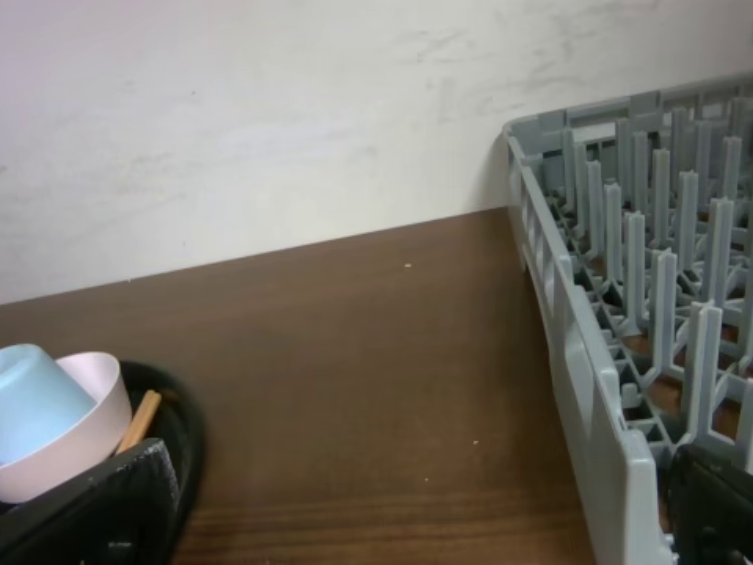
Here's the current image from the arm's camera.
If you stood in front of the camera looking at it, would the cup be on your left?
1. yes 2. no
2

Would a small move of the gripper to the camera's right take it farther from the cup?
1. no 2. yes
2

